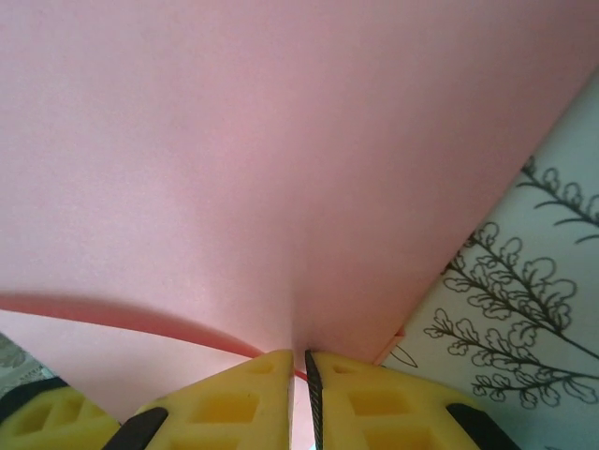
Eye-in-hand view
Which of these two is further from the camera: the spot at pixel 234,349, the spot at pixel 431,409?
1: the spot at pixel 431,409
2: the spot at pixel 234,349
2: the spot at pixel 234,349
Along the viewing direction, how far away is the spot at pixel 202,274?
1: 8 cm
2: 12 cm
1: 8 cm
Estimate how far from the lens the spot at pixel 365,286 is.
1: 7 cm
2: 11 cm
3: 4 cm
1: 7 cm
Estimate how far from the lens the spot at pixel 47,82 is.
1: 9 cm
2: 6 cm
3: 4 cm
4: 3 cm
2: 6 cm
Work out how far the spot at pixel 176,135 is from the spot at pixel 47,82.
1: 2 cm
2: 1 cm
1: 2 cm
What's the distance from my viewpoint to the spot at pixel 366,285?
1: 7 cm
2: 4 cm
1: 7 cm
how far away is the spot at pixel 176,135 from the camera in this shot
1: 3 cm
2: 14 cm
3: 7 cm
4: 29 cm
3: 7 cm
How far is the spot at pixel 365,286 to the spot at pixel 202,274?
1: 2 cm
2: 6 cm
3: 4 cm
3: 4 cm
